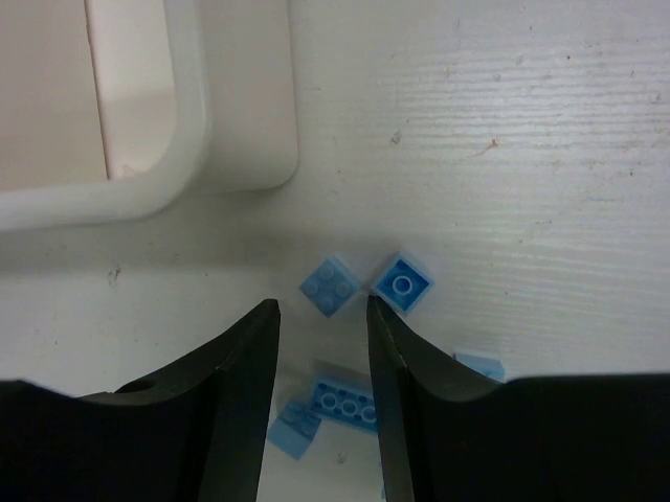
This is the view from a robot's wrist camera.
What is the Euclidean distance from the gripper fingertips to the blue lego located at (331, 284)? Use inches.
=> 0.4 in.
